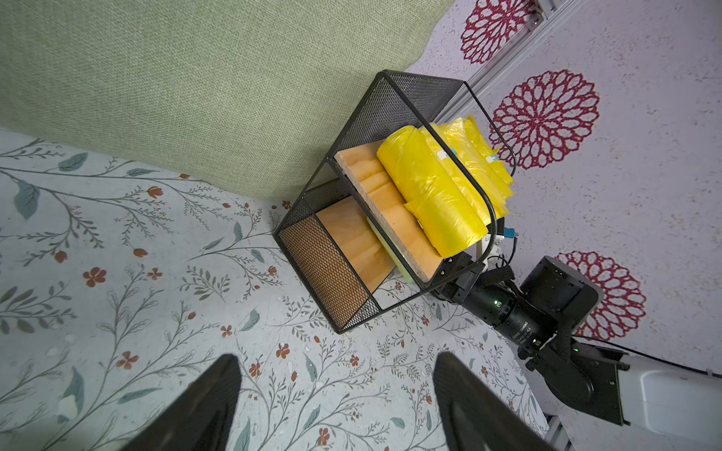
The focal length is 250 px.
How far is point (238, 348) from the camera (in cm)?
26.9
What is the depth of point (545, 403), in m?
0.557
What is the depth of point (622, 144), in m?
0.490
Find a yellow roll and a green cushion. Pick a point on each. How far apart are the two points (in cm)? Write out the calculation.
Yellow roll: at (449, 221), depth ≈ 24.5 cm
Green cushion: at (216, 90), depth ≈ 21.6 cm
Offset in the image plane ≈ 23.6 cm
Depth offset = 24.5 − 21.6 = 2.9 cm
Total distance = √(offset in the image plane² + depth offset²) = √(23.6² + 2.9²) = 23.8 cm
